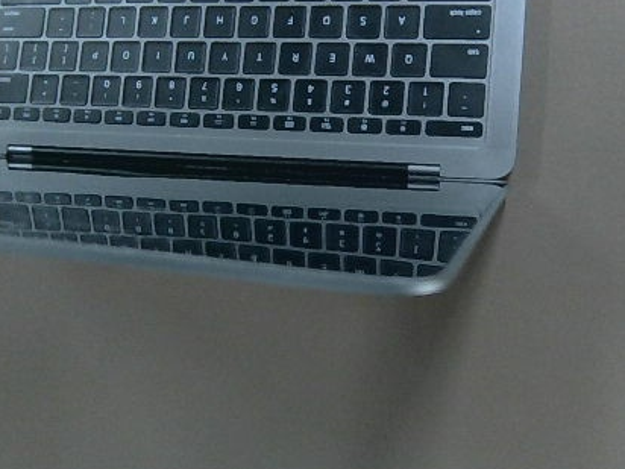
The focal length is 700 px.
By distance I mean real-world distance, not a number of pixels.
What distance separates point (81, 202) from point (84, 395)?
0.560ft

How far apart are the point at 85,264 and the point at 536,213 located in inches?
9.30

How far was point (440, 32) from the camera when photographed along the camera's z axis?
12.71 inches

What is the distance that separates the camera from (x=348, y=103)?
13.20 inches

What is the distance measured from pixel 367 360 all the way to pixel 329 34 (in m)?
0.159

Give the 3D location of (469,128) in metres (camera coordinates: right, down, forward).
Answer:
(0.072, -0.049, 0.316)

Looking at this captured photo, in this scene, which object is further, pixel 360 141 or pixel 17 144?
pixel 17 144

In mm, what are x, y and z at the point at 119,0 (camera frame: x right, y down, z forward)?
(-103, -125, 379)

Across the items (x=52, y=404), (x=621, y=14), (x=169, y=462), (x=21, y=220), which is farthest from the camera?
(x=52, y=404)

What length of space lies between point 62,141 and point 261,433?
18.5 cm

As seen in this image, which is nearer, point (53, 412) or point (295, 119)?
point (295, 119)

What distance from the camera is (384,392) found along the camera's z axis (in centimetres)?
33.0

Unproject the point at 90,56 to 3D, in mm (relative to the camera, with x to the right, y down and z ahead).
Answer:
(-118, -95, 383)

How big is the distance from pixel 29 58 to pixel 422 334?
0.260 meters

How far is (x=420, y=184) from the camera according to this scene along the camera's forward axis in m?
0.322

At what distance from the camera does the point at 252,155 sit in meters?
0.349

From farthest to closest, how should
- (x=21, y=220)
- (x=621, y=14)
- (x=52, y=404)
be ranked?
(x=52, y=404)
(x=621, y=14)
(x=21, y=220)

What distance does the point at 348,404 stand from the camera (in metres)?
0.335

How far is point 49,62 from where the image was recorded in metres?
0.391

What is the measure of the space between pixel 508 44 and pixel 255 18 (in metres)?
0.127

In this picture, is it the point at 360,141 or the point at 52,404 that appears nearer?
the point at 360,141

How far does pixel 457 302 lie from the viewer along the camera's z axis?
0.321 m

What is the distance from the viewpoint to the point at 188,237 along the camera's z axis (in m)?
0.180
